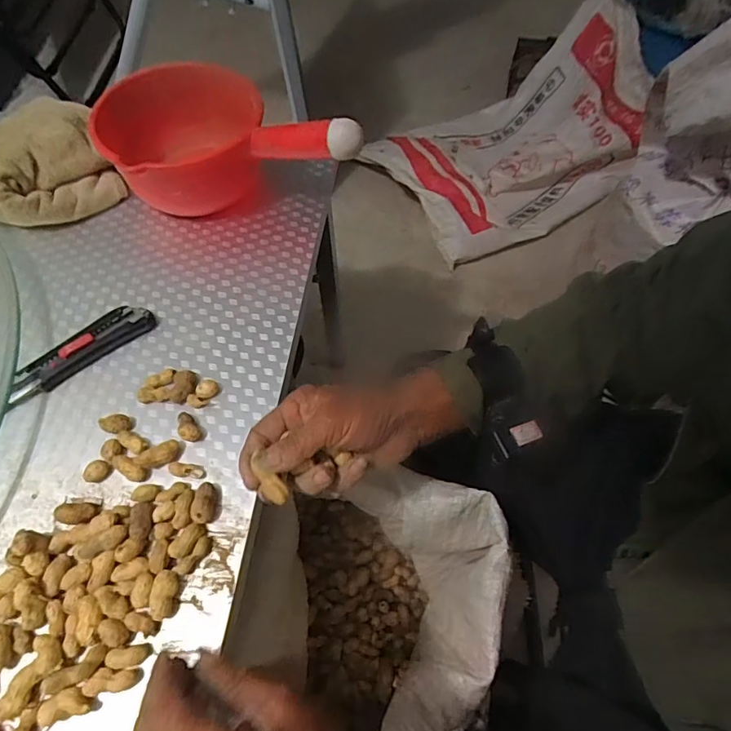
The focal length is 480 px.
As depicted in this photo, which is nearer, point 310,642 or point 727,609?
point 727,609

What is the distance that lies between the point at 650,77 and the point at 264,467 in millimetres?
1720

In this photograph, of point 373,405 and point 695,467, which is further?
point 373,405

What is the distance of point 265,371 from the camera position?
1.468 feet

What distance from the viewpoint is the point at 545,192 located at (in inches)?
53.51

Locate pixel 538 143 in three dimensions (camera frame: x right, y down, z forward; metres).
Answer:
(0.489, -0.624, 1.393)

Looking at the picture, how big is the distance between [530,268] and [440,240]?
23.0 centimetres

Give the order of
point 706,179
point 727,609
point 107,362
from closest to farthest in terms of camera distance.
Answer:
point 727,609
point 107,362
point 706,179

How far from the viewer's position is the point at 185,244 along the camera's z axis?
0.531 m

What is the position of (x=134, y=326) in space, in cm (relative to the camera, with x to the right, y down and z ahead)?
(-22.2, -3.6, 46.4)

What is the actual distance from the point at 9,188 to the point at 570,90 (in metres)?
1.433

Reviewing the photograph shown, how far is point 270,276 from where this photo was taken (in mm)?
508

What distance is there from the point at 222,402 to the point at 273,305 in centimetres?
11.4

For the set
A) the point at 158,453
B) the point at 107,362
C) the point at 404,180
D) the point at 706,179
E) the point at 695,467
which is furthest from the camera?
the point at 404,180

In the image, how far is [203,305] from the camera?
1.606 feet

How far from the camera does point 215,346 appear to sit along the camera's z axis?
46.4cm

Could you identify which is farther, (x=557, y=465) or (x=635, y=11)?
(x=635, y=11)

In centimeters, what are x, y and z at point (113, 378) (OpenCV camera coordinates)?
(-23.3, 1.3, 44.6)

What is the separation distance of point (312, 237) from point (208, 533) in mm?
321

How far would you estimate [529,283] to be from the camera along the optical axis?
3.906 ft

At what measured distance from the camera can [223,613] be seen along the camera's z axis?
0.347 m

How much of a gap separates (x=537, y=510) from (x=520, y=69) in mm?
1513

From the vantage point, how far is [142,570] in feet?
1.156
